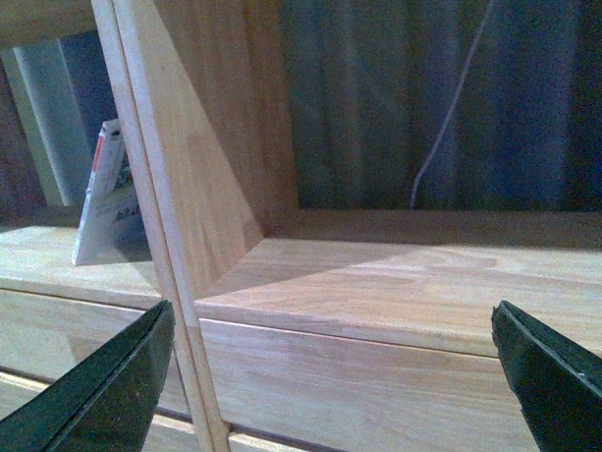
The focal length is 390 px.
Tell me the distance between pixel (91, 244) and pixel (29, 257). Give it in cm. 12.2
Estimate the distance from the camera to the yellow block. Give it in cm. Not in view
Checking: how far is the paperback from my camera right now? Give it in cm. 48.7
From where this photo was taken, how far away is pixel (24, 369)? Give it in cm. 55.4
